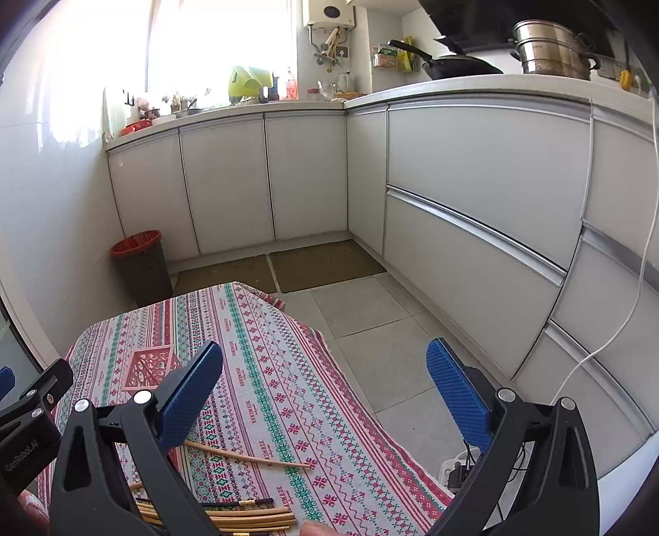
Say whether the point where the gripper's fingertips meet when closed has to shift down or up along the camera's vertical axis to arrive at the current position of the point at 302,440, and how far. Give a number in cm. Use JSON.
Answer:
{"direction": "down", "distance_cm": 18.3}

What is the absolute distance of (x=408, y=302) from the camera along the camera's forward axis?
0.946 m

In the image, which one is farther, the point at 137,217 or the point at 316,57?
the point at 316,57

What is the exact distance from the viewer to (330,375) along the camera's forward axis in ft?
1.245

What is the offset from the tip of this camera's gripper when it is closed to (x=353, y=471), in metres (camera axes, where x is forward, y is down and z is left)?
(0.108, 0.204, -0.033)

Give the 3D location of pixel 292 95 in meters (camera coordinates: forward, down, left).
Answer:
(1.404, -1.197, 0.222)

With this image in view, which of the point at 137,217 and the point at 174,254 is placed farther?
the point at 174,254

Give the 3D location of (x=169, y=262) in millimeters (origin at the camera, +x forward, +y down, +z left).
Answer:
(1144, -56, 815)

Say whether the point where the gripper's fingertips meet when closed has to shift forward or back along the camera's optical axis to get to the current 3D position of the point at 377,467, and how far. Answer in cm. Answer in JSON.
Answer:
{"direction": "forward", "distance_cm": 10.8}

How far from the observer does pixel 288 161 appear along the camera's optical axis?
1.113 meters

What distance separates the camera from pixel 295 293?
3.394ft

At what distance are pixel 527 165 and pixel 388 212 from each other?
618 mm

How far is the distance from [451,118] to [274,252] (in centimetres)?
106.2

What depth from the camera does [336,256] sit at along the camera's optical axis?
1.282m

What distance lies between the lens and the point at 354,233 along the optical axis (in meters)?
1.318

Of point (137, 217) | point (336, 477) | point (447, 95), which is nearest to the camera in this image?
point (336, 477)

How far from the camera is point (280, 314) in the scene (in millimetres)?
516

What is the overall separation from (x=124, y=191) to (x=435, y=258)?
1.363 m

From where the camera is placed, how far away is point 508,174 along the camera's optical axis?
0.416m

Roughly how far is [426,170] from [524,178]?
34.5 cm

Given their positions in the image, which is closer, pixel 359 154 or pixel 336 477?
pixel 336 477

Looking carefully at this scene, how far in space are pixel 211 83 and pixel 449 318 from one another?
1875 mm

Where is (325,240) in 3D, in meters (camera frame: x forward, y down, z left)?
(1.392, -0.177, 0.002)

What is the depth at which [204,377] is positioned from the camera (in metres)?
0.089

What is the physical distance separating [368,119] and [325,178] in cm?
39.0

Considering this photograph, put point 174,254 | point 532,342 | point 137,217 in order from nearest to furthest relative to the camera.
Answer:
point 532,342, point 137,217, point 174,254

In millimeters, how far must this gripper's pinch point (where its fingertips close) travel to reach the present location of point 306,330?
362
